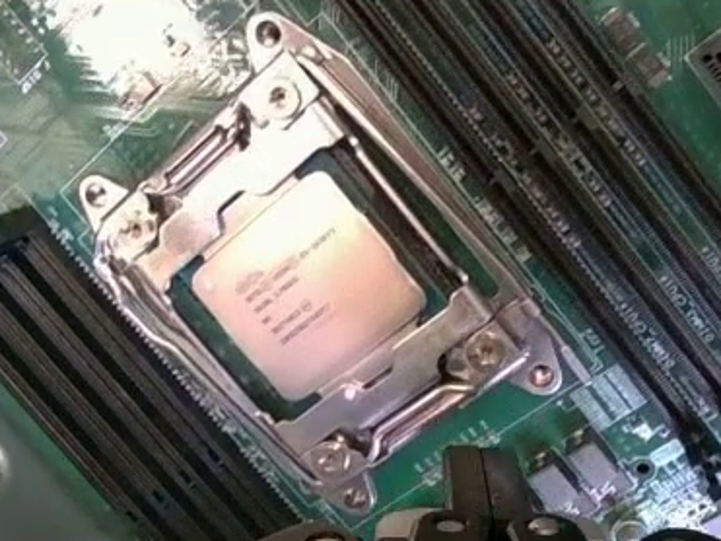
What's the camera's distance to the motherboard at (x=617, y=22)? Answer in cm. Just the number. Answer: 14.7
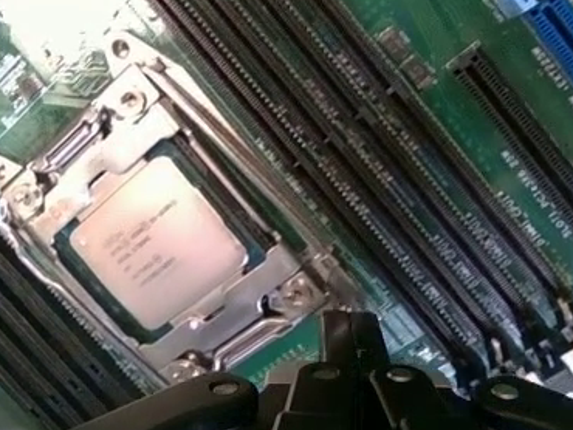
What's the camera's distance to the cpu at (x=150, y=242)? Answer in cm. Just the number. Answer: 17.3
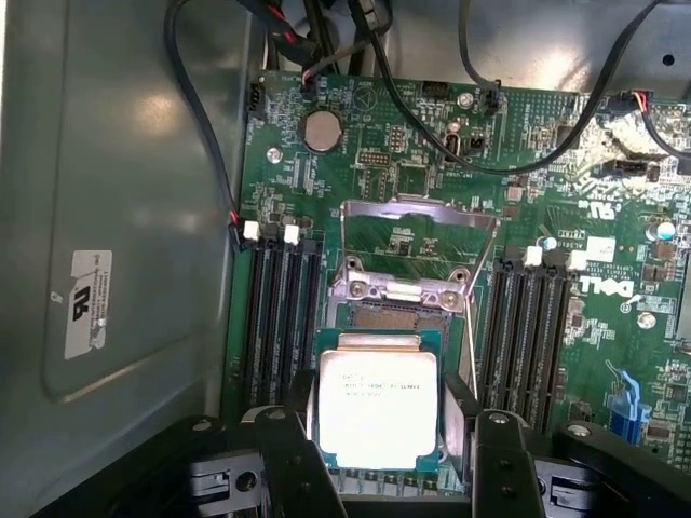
What's the camera's distance to the round coin battery at (x=322, y=130)? Answer in cm. Just the number. Answer: 21.7
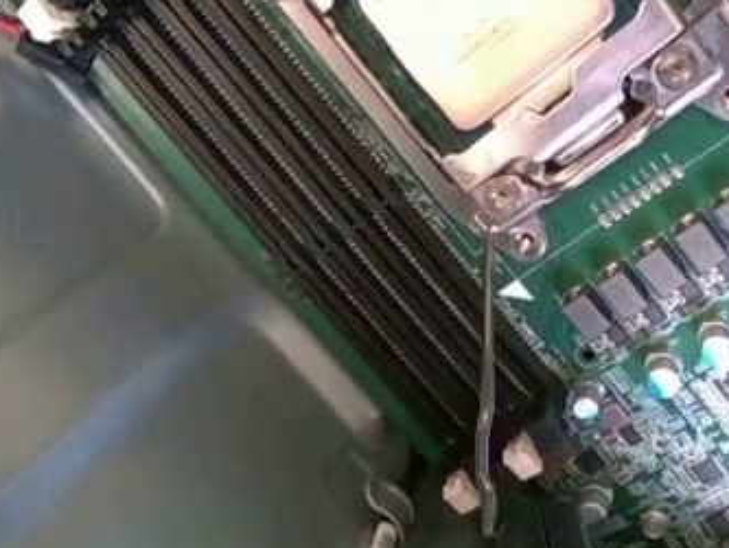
What's the camera's distance to the spot at (x=629, y=270)? Answer in cm. Just the number. Answer: 19.3
